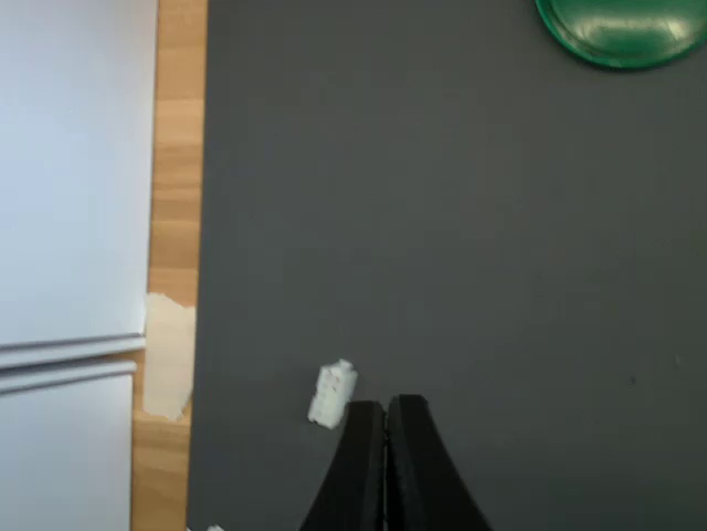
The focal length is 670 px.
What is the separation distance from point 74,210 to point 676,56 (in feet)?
0.92

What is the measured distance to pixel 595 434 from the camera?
29.8 centimetres

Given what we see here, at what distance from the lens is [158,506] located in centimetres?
36.2

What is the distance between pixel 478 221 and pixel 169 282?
6.66 inches

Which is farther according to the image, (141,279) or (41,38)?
(141,279)

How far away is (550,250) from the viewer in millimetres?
307

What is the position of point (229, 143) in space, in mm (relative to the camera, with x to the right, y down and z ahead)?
(-67, -65, 359)

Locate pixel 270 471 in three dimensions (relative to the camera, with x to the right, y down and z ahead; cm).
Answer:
(-4.3, 10.5, 34.3)

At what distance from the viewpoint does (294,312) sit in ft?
1.13

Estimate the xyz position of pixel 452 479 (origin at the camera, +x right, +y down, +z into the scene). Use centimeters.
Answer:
(2.0, 4.4, 13.9)

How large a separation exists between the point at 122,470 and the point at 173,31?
24.0cm

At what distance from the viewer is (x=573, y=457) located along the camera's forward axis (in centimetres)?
30.0

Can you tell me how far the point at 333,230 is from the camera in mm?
339

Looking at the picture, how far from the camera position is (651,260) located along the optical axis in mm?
295

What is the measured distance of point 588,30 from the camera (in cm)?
30.4

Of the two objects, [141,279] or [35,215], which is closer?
[35,215]

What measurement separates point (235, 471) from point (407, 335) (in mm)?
115

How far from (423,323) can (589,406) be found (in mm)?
82

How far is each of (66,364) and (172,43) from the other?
180mm

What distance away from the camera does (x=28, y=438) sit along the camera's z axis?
0.30 meters
